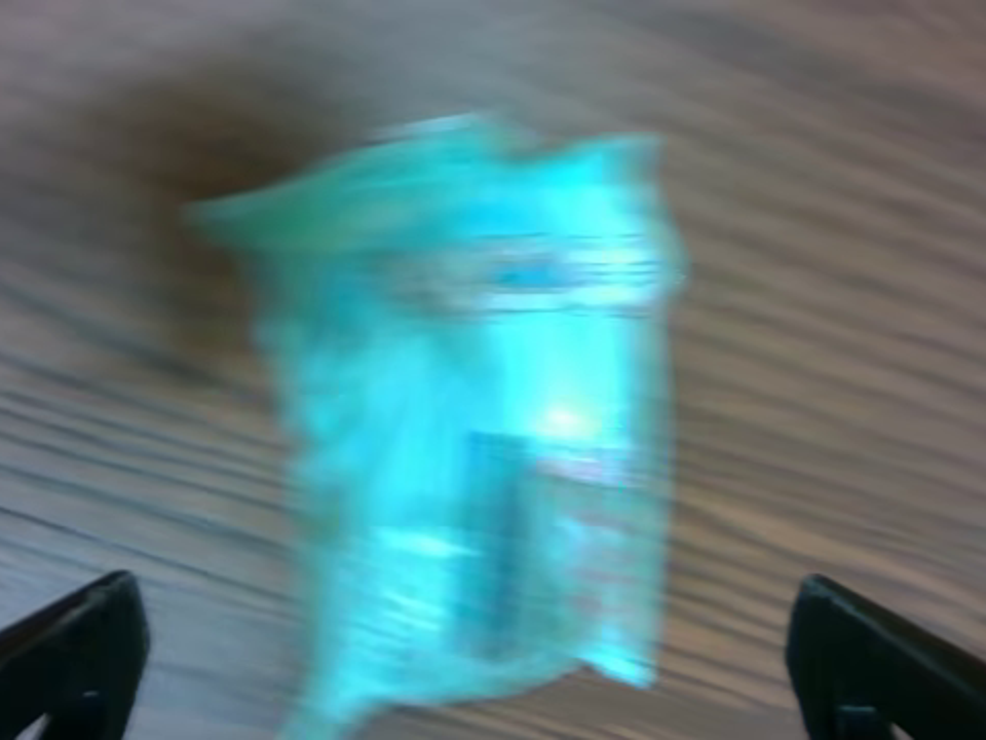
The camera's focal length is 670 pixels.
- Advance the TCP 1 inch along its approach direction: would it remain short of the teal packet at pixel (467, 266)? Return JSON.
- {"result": true}
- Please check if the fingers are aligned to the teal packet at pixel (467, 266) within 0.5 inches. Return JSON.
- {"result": false}
